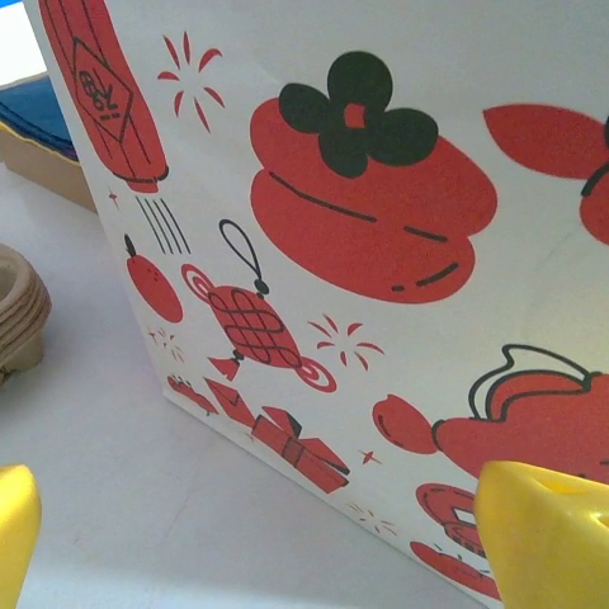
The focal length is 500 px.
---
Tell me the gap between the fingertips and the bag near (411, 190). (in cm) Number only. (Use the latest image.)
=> 7.0
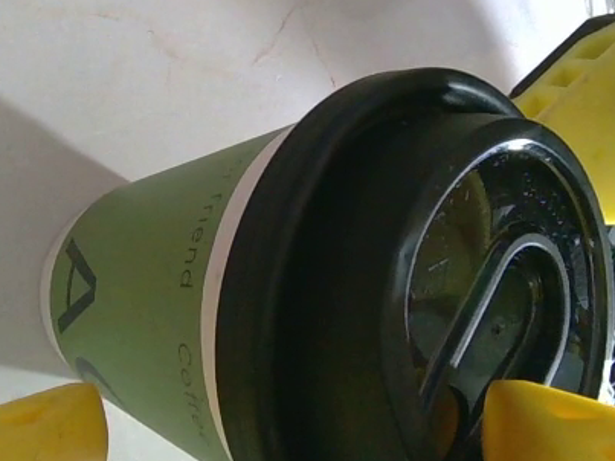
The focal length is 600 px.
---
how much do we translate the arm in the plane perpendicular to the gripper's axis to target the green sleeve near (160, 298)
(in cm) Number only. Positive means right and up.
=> (-2.3, 1.0)
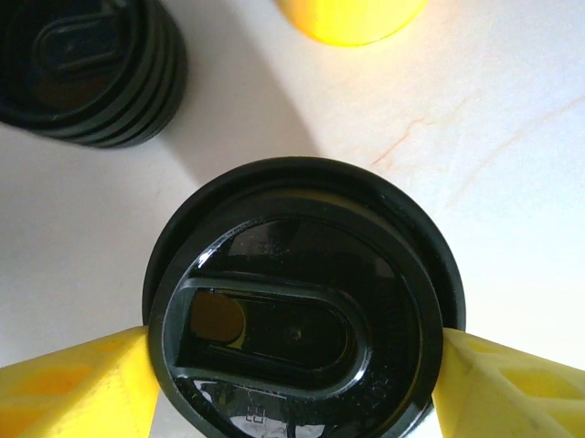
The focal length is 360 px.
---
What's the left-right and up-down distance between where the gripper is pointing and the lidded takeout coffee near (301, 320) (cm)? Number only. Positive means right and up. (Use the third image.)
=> (0.1, 0.8)
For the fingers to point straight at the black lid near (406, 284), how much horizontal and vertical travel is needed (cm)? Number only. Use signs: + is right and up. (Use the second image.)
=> (1.4, 2.8)
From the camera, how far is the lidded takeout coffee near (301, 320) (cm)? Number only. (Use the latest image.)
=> 9.2
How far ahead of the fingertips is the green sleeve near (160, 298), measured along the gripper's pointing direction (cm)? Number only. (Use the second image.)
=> 1.7
